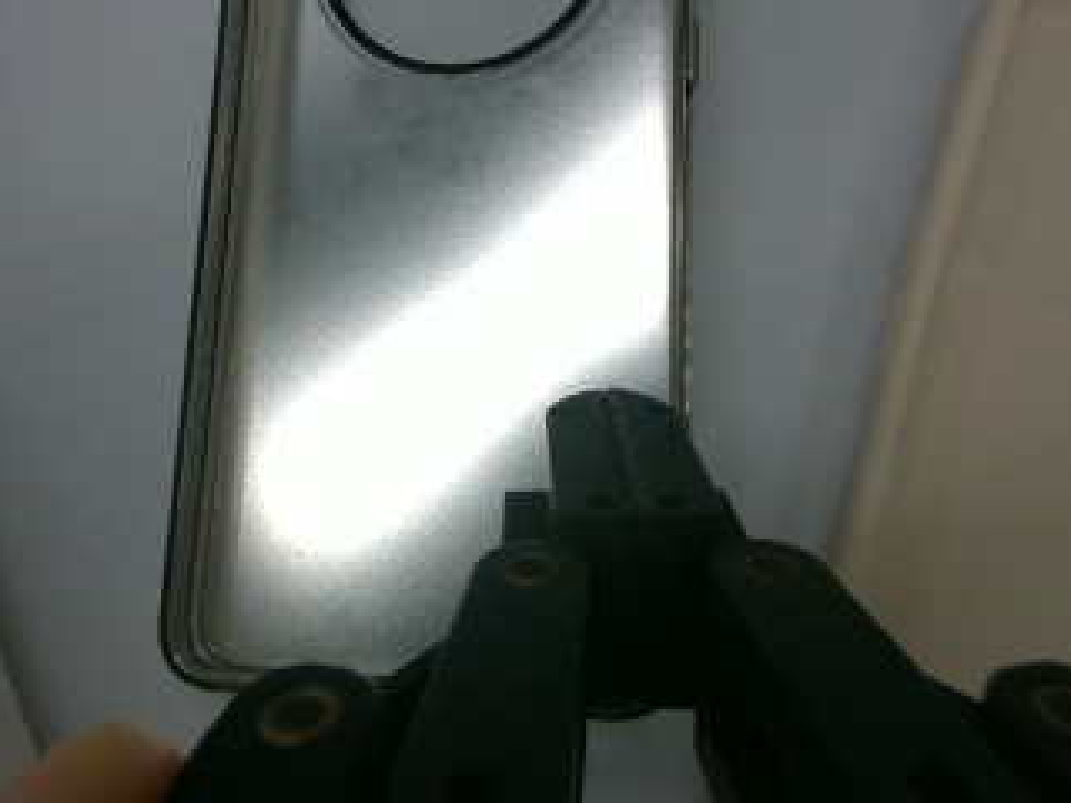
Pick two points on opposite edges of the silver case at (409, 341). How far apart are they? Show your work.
Physical size ~ 8.4 cm
Edge pixels: (190, 335), (685, 350)
Size in pixels = sqrt((685 - 190)**2 + (350 - 335)**2) = 495 px
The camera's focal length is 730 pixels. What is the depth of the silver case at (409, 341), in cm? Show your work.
Depth = focal length * physical size / size in pixels = 730 * 8.4 / 495 = 12.4 cm
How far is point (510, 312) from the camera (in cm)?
12.0
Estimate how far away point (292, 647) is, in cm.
11.5
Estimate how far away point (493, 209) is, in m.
0.12
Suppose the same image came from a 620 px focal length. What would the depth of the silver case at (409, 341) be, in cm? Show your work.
Depth = focal length * physical size / size in pixels = 620 * 8.4 / 495 = 10.5 cm
